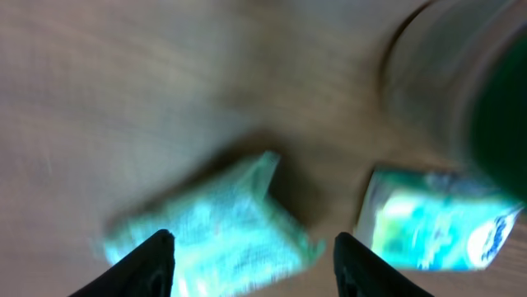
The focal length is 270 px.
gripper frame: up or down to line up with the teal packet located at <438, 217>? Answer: down
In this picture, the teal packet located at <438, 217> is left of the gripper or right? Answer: right
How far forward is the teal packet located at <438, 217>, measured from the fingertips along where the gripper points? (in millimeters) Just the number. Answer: 51
